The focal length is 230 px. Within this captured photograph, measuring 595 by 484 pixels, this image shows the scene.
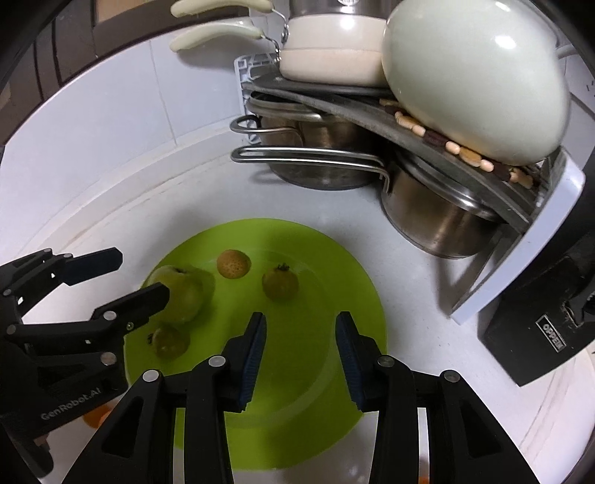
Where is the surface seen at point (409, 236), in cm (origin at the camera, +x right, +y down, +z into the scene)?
(11.4, -2.1, 22.2)

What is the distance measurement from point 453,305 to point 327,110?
0.213 meters

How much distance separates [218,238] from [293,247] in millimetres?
76

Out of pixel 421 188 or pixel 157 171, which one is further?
pixel 157 171

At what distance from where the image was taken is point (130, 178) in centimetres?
27.8

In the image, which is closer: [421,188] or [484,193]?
[484,193]

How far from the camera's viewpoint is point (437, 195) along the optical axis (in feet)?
0.552

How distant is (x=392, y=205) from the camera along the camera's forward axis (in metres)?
0.226

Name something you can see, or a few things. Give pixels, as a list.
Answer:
- black box [539,335]

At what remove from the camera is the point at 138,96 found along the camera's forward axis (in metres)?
0.209

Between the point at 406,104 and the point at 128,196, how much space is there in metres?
0.400

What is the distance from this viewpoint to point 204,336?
0.558 feet

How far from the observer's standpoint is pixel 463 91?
0.244ft

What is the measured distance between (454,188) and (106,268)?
278 millimetres

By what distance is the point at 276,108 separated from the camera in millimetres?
201

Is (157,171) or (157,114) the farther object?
(157,171)

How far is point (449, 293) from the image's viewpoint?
0.190 m

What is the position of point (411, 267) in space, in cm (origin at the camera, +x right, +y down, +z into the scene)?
(11.1, 1.1, 21.1)
